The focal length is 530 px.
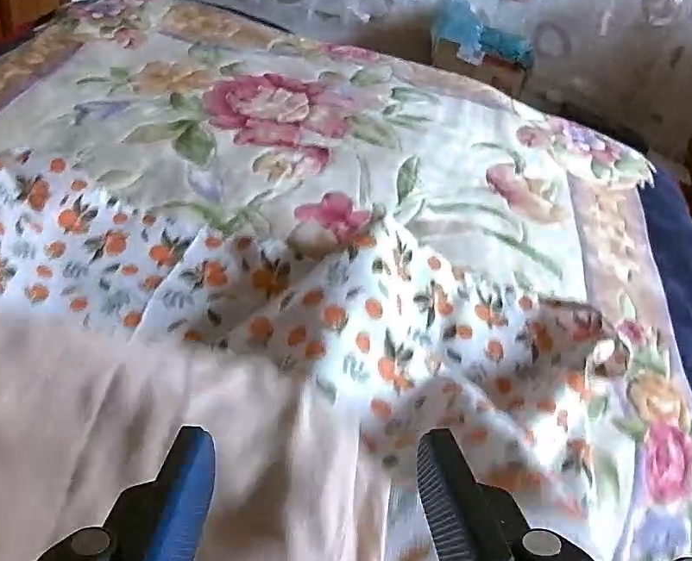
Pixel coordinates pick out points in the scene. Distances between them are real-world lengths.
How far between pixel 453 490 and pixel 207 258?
56.4 cm

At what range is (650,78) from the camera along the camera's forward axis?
1.487 metres

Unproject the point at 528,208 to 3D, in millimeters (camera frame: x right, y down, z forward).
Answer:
(300, -119, 846)

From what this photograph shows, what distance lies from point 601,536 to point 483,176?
596 millimetres

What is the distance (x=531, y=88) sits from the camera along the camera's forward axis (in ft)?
5.252

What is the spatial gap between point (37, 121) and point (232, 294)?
472 mm

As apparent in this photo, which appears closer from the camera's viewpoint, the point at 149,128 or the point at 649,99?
the point at 149,128

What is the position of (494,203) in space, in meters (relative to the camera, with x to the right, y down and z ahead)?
(0.238, -0.123, 0.833)

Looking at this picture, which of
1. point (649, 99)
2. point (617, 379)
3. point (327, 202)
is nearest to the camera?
point (617, 379)

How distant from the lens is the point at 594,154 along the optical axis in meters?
1.024

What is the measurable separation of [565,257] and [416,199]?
9.76 inches

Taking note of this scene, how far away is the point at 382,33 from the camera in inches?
64.93

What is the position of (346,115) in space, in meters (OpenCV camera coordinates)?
(0.003, -0.295, 0.929)

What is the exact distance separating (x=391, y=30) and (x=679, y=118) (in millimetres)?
1038

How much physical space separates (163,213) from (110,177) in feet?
0.358

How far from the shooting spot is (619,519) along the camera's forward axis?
0.507 meters

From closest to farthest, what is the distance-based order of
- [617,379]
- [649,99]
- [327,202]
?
1. [617,379]
2. [327,202]
3. [649,99]

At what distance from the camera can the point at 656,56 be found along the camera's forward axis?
143.1cm

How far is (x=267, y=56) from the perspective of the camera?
3.433 feet

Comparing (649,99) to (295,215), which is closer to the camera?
(295,215)

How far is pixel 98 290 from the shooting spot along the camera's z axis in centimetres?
56.0

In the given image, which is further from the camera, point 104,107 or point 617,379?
point 104,107

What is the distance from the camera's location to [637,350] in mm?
680
